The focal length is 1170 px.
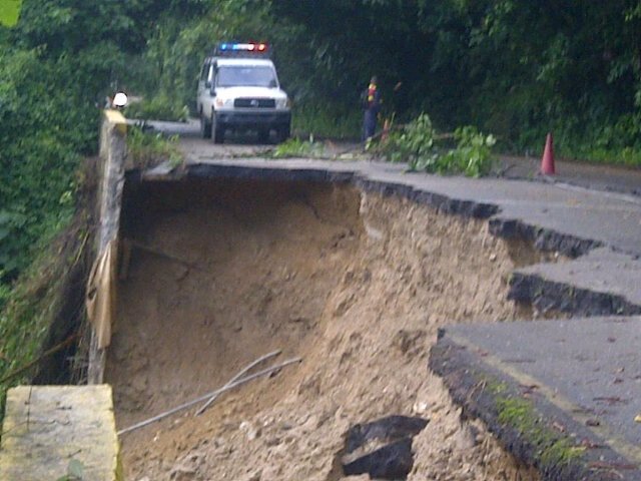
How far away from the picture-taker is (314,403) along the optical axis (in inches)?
517

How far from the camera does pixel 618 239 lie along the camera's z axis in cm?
988

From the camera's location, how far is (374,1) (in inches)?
1168

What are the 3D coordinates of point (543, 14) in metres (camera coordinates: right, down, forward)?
(5.09, -5.16, 26.67)

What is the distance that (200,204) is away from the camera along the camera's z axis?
18781mm

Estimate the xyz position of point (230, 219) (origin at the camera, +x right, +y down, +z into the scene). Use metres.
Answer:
(-1.45, -0.33, 18.83)

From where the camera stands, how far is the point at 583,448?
13.0 ft

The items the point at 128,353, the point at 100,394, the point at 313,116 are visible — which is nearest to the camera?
the point at 100,394

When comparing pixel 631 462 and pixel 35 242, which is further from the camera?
pixel 35 242

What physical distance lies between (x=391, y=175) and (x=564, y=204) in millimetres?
3732

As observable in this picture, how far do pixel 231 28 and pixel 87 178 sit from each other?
19093 millimetres

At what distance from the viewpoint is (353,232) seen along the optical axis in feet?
55.0

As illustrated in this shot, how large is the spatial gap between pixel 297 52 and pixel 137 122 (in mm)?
11170

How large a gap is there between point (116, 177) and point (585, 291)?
10900mm

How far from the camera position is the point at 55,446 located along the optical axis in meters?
4.38

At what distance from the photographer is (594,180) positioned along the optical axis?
18.2m

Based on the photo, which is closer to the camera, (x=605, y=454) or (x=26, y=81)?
(x=605, y=454)

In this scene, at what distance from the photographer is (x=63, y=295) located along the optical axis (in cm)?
1755

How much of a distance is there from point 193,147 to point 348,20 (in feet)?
33.7

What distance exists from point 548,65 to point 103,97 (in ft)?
32.1

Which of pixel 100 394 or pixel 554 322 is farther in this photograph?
pixel 554 322

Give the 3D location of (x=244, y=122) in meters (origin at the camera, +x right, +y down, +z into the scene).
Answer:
(-1.70, -2.65, 26.31)

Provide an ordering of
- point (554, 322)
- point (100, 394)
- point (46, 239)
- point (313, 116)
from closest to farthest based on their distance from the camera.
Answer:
point (100, 394), point (554, 322), point (46, 239), point (313, 116)
